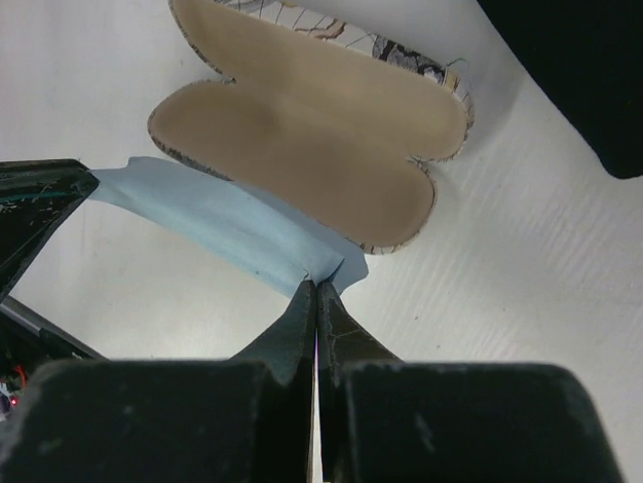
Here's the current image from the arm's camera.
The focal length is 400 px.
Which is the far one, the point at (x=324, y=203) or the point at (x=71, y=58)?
The point at (x=71, y=58) is the farther one.
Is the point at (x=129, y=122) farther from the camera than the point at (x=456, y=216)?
yes
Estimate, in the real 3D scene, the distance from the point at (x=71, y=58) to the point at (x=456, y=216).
They're about 29.1cm apart.
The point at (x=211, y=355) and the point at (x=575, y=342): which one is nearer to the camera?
The point at (x=575, y=342) is closer.
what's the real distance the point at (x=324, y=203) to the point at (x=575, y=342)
My estimate is 14.6cm.
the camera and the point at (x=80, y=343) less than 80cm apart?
yes
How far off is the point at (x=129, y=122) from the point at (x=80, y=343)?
Looks like 22.3cm.
